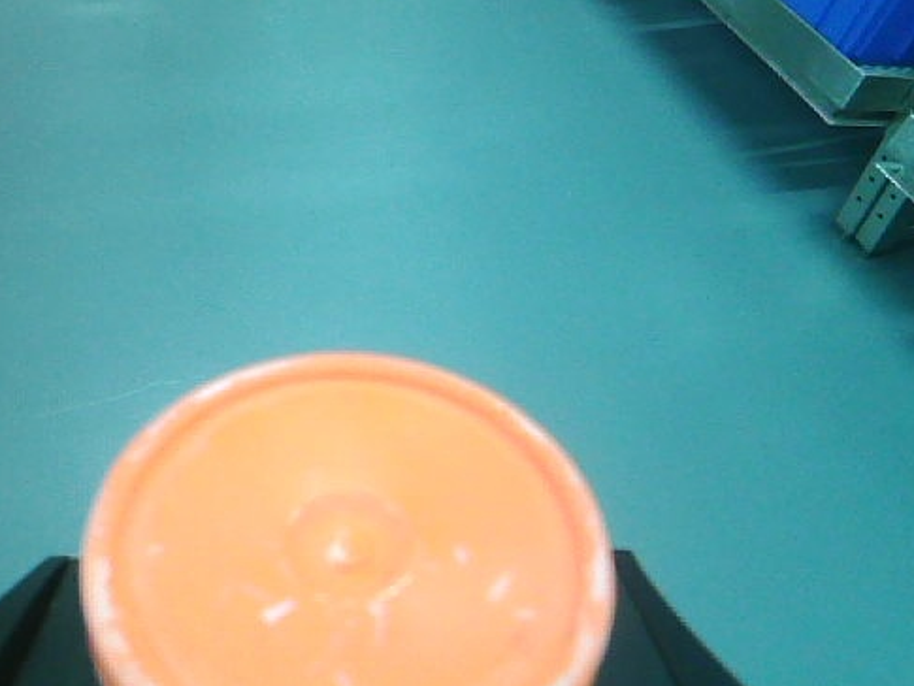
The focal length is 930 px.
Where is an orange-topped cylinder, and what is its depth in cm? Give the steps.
Pixel: (347, 564)
Edge pixels: (83, 598), (613, 598)
Size in the image = 613 − 83 = 530 px
Physical size ≈ 5.3 cm
Depth = focal length × physical size / size in the image = 930 × 5.3 / 530 = 9.3 cm
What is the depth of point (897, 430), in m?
1.493
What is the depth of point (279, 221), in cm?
176.2
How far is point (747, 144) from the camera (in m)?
2.004
